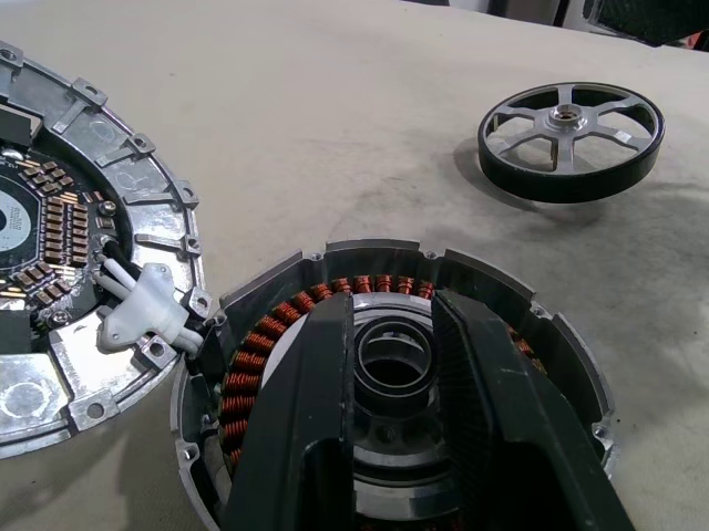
**Find the real distance, not the image one, between pixel <22, 331> and pixel <338, 136>. Tell me briefly.**
About 182 millimetres.

**What's the distance to pixel <345, 368> from the camera position? Tell me briefly.**
Around 71 millimetres.

**Range to pixel <146, 166>? Tell me briefly.**
I'd estimate 116 millimetres.

**How much extra depth does pixel <338, 136> have over pixel <42, 136>? Tell me briefly.**
By about 132 millimetres.

**How far back is pixel <254, 264> relative to pixel <22, 331>, as seen by the camera? Tell me briefly.**
I'd say 76 millimetres.

**If you measured straight from pixel <154, 303> to pixel <345, 368> with a ruler, what would you get? Tell me briefly.**
Roughly 51 millimetres in a straight line.

**How far back from the lens is pixel <154, 303>? Tell me briefly.**
96 millimetres, roughly.

